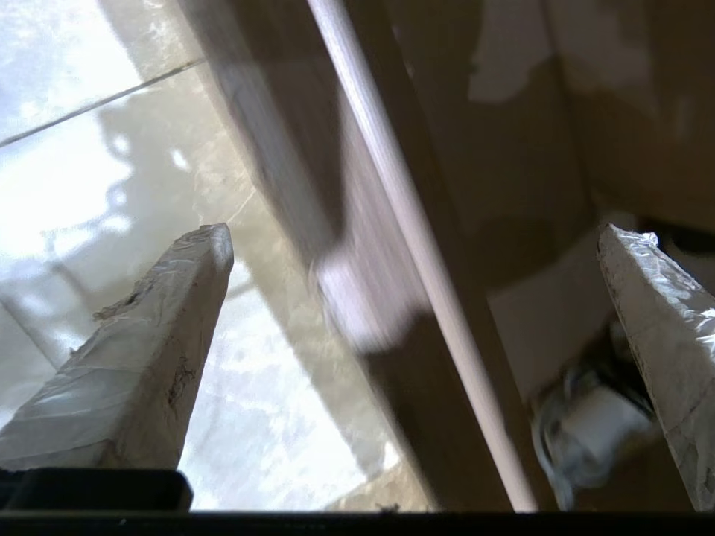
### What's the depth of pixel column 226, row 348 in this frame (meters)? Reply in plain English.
The camera sees pixel column 226, row 348 at a depth of 0.563 m.

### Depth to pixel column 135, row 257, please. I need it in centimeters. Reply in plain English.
The estimated depth of pixel column 135, row 257 from the camera is 51.2 cm.

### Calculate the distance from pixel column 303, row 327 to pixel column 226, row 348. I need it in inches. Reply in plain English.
In the real scene, pixel column 303, row 327 and pixel column 226, row 348 are separated by 3.6 in, point to point.

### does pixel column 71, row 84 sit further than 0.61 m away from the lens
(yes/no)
no

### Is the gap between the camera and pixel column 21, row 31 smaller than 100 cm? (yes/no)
yes

